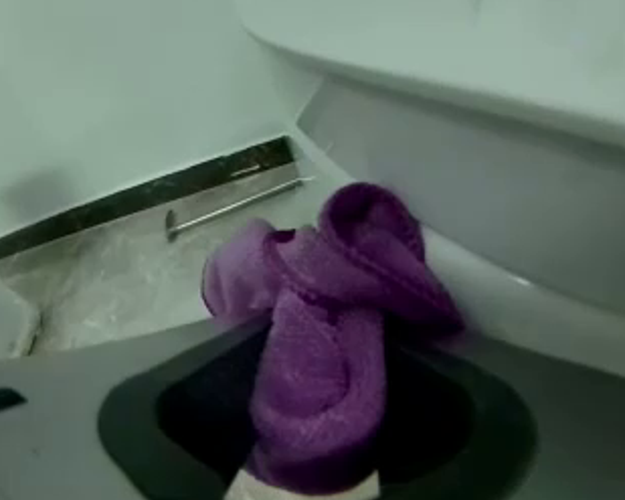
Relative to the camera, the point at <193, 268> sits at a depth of 72.9 cm.
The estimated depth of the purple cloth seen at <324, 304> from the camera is 10.2 cm.
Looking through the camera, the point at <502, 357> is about 7.7 cm away.
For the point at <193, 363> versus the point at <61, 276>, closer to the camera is the point at <193, 363>.
